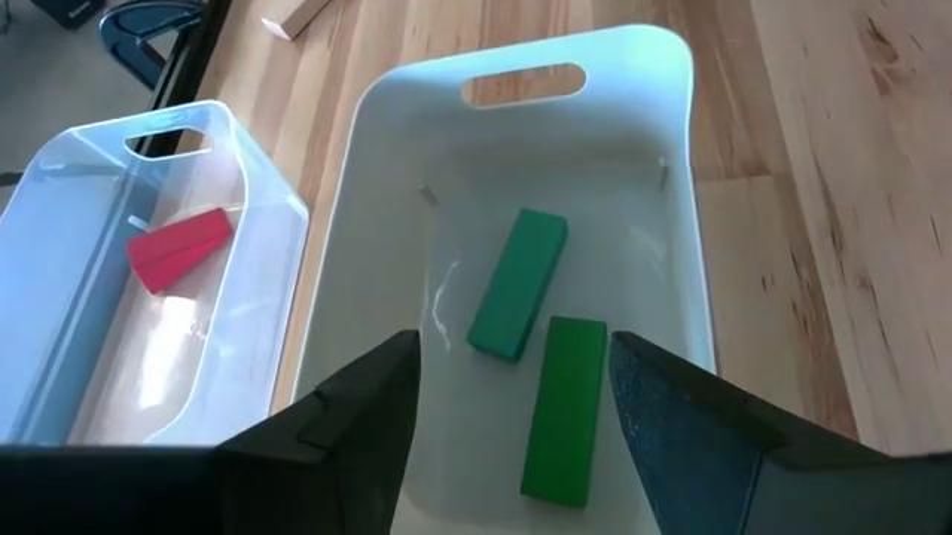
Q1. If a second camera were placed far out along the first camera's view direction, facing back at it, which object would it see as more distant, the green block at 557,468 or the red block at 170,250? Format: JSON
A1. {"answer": "the green block"}

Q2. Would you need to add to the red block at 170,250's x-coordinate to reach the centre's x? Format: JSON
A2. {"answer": "yes"}

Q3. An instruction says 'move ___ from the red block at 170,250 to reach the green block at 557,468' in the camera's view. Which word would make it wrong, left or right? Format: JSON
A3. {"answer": "left"}

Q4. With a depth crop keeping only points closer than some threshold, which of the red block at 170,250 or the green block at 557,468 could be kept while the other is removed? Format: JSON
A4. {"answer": "the green block"}

